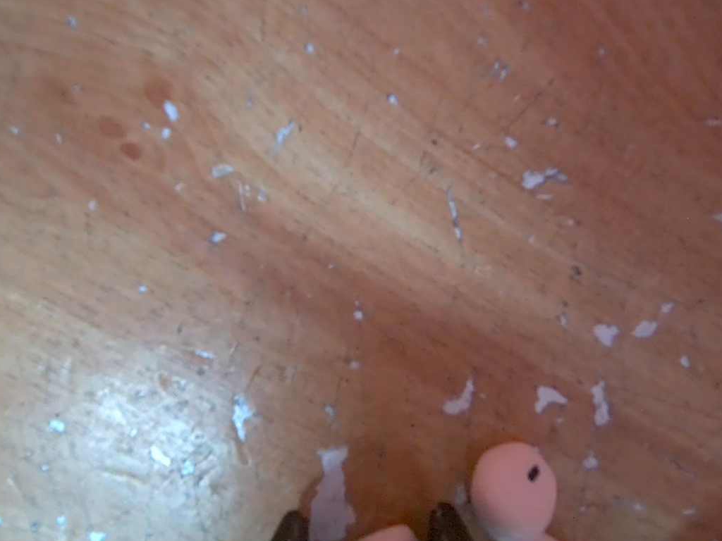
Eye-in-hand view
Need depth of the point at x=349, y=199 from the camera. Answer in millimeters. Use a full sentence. The point at x=349, y=199 has a depth from the camera of 93 millimeters.
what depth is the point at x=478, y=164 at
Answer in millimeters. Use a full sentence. As far as I can tell, the point at x=478, y=164 is 93 millimeters from the camera.
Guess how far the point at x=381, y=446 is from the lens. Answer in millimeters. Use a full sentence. In this image, the depth of the point at x=381, y=446 is roughly 98 millimeters.
